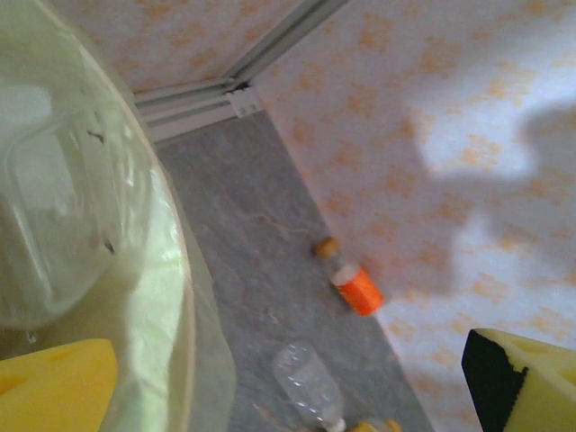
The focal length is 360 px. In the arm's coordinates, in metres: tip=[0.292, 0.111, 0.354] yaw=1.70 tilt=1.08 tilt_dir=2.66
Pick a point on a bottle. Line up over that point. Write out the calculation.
Bottle: pixel (301, 373)
Where the gripper would land: (202, 348)
Error right in the picture ≈ 0.303 m
Error up in the picture ≈ -0.030 m
Picture right, in the arm's axes = (cos(yaw), sin(yaw)) = (cos(1.70), sin(1.70)) = (-0.129, 0.992)
Picture up, in the arm's axes = (-sin(yaw), cos(yaw)) = (-0.992, -0.129)
Move = error right · picture right + error up · picture up = 0.303 · (-0.129, 0.992) + (-0.030) · (-0.992, -0.129) = (-0.009, 0.304) m
New position = tip + move = (0.292, 0.111) + (-0.009, 0.304) = (0.283, 0.415) m
Distance to move = √((-0.009)² + 0.304²) = 0.304 m
Already lined up (within 0.02 m)? 0.304 ≥ 0.02, so no
